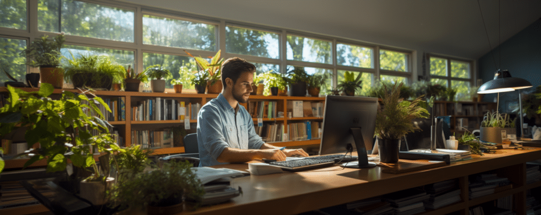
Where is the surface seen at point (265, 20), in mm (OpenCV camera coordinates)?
(-75, -1306, 4820)

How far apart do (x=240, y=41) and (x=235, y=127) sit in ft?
8.87

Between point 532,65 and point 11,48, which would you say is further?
point 532,65

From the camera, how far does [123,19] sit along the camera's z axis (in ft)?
12.9

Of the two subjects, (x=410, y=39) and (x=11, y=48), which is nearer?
(x=11, y=48)

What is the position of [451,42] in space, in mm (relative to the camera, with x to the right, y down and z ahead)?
(3960, -1422, 7039)

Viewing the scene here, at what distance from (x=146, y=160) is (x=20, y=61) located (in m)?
3.14

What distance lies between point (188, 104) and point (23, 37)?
181 centimetres

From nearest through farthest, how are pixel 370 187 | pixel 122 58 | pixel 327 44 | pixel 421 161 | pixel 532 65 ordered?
1. pixel 370 187
2. pixel 421 161
3. pixel 122 58
4. pixel 327 44
5. pixel 532 65

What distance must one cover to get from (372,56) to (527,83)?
3.33 metres

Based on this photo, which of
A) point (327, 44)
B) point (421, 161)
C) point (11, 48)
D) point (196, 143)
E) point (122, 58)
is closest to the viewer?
point (421, 161)

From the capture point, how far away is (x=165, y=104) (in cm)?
359

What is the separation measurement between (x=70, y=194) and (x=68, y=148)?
165 mm

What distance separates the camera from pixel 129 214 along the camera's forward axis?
0.91 meters

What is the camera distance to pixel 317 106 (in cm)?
477

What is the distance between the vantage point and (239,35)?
478 centimetres

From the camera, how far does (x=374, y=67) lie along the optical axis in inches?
245

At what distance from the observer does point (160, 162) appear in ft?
3.37

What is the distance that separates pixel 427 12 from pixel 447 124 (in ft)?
11.8

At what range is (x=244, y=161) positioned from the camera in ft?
6.23

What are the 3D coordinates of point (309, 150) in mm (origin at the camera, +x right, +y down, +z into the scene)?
(614, 676, 5020)

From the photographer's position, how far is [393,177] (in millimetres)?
1455

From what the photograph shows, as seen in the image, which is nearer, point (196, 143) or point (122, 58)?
point (196, 143)
